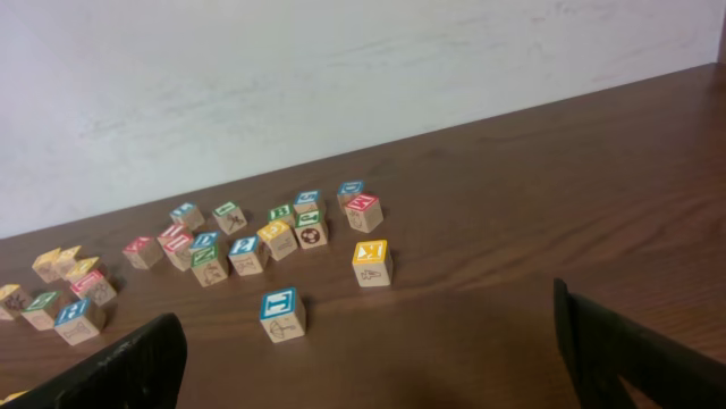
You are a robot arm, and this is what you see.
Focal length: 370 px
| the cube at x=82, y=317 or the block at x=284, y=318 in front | block |
